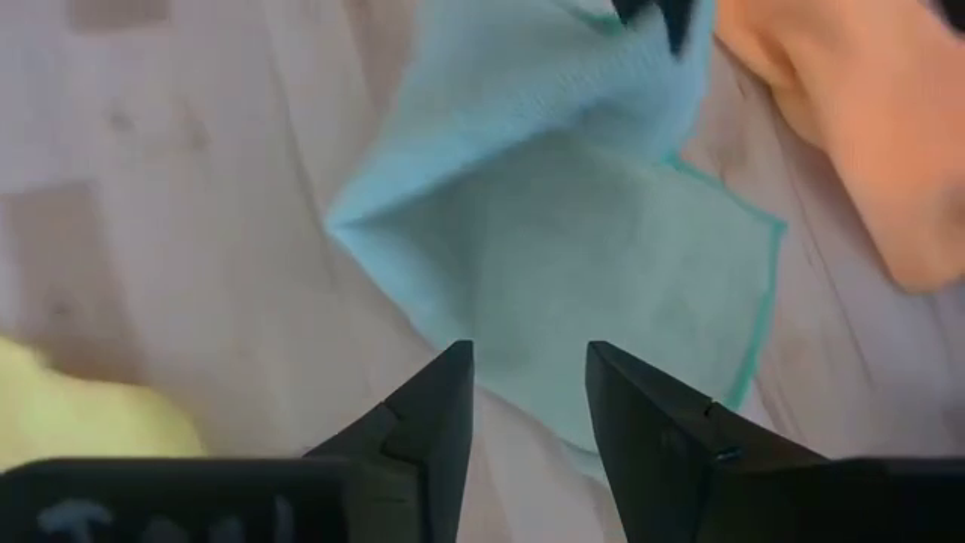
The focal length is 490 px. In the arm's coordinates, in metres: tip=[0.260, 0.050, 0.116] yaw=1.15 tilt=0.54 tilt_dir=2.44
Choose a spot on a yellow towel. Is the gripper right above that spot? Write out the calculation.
Yellow towel: pixel (68, 417)
Where the gripper would land: (460, 354)
Offset right in the picture ≈ -0.157 m
Offset up in the picture ≈ -0.023 m
Picture right, in the arm's axes = (cos(yaw), sin(yaw)) = (cos(1.15), sin(1.15)) = (0.408, 0.913)
Picture up, in the arm's axes = (-sin(yaw), cos(yaw)) = (-0.913, 0.408)
Move = offset right × picture right + offset up × picture up = -0.157 × (0.408, 0.913) + (-0.023) × (-0.913, 0.408) = (-0.043, -0.153) m
New position = tip + move = (0.260, 0.050) + (-0.043, -0.153) = (0.217, -0.103) m
Length of the move = √((-0.043)² + (-0.153)²) = 0.159 m
Lined up (within 0.02 m)? 0.159 ≥ 0.02, so no
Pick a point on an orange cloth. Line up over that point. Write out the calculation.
Orange cloth: pixel (855, 59)
Where the gripper would land: (460, 354)
Offset right in the picture ≈ 0.212 m
Offset up in the picture ≈ 0.160 m
Picture right, in the arm's axes = (cos(yaw), sin(yaw)) = (cos(1.15), sin(1.15)) = (0.408, 0.913)
Picture up, in the arm's axes = (-sin(yaw), cos(yaw)) = (-0.913, 0.408)
Move = offset right × picture right + offset up × picture up = 0.212 × (0.408, 0.913) + 0.160 × (-0.913, 0.408) = (-0.060, 0.259) m
New position = tip + move = (0.260, 0.050) + (-0.060, 0.259) = (0.200, 0.309) m
Length of the move = √((-0.060)² + 0.259²) = 0.266 m
Lined up to begin with (within 0.02 m)? 0.266 ≥ 0.02, so no
